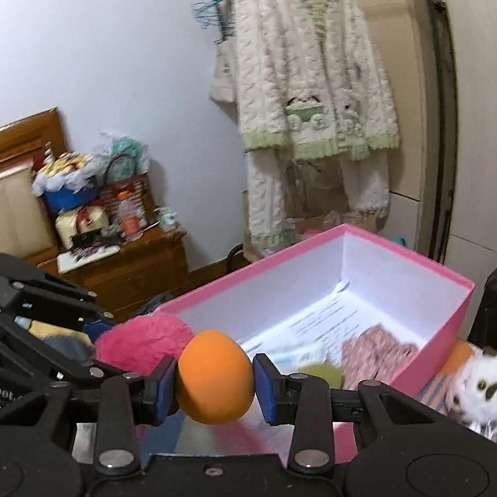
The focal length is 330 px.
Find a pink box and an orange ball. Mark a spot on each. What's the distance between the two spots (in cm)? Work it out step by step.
Pink box: at (343, 282), depth ≈ 46.2 cm
Orange ball: at (214, 374), depth ≈ 13.0 cm
Offset in the image plane ≈ 19.5 cm
Depth offset = 46.2 - 13.0 = 33.2 cm
Straight-line distance = sqrt(offset in the image plane^2 + depth offset^2) = sqrt(19.5^2 + 33.2^2) = 38.5 cm
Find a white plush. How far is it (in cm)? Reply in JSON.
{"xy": [479, 396], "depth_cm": 22.7}
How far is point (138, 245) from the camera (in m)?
1.092
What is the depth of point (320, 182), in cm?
134.4
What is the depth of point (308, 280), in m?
0.430
